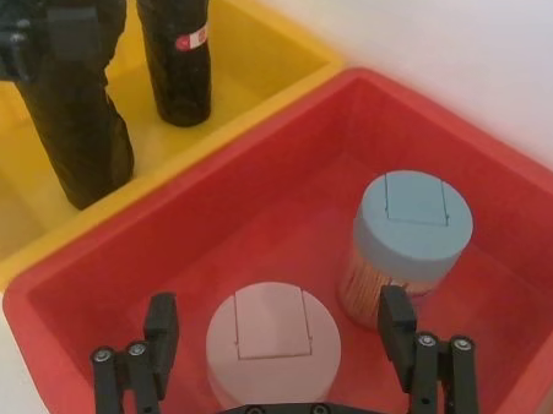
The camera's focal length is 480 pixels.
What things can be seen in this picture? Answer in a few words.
Two lidded containers, two dark cylindrical objects, a red bin, a yellow bin, gripper fingers
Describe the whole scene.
A robot gripper reaches over a red bin holding two round containers with flip-top lids, one pale pink and one blue-grey. Next to it is a yellow bin with two dark, roughly cylindrical objects. The bins sit against a plain, pale background.
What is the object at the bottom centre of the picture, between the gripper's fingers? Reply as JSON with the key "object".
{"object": "container with a pale pink flip-top lid"}
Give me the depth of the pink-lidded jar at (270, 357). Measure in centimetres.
About 17.0 centimetres.
